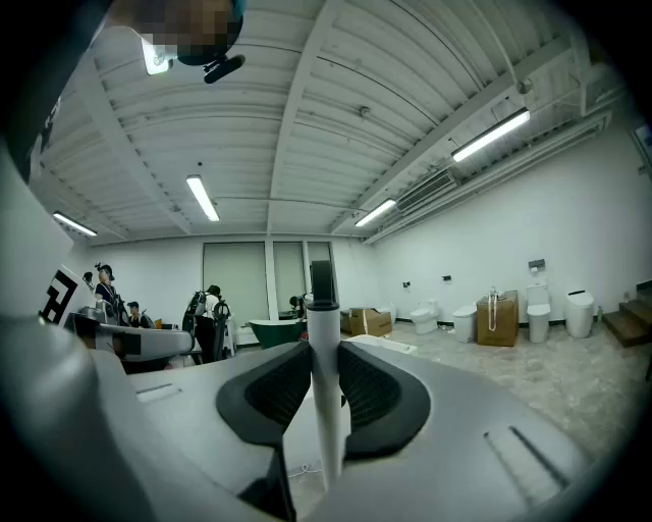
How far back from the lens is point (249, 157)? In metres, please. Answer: 1.535 m or so.
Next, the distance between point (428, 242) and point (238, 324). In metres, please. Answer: I'd say 4.580 m.
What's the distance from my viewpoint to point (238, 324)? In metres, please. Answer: 3.042 m or so.
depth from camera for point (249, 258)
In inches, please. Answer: Point (249, 258) sits about 134.2 in away.
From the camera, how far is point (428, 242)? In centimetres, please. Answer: Estimated at 299.2 cm.
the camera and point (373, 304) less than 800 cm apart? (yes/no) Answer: yes
